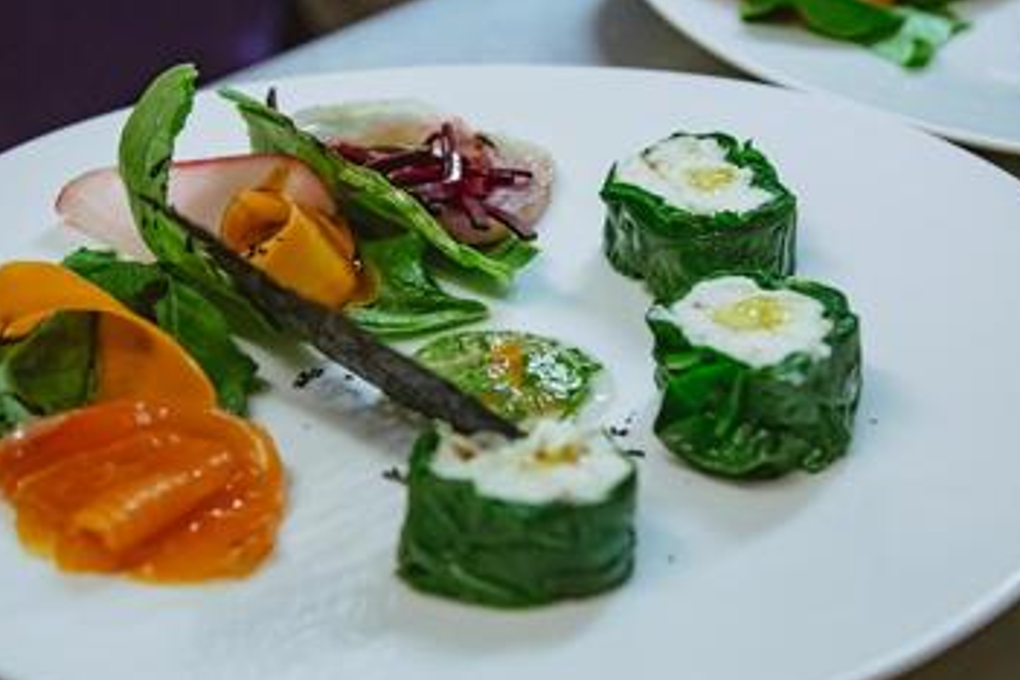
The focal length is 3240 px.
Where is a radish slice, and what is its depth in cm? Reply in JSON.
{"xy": [184, 196], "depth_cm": 72.2}
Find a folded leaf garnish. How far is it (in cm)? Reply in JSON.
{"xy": [370, 190], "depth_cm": 71.8}
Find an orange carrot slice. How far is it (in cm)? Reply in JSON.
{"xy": [143, 489], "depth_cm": 61.7}
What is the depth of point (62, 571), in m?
0.606
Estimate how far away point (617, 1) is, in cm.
91.8
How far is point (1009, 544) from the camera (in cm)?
60.5
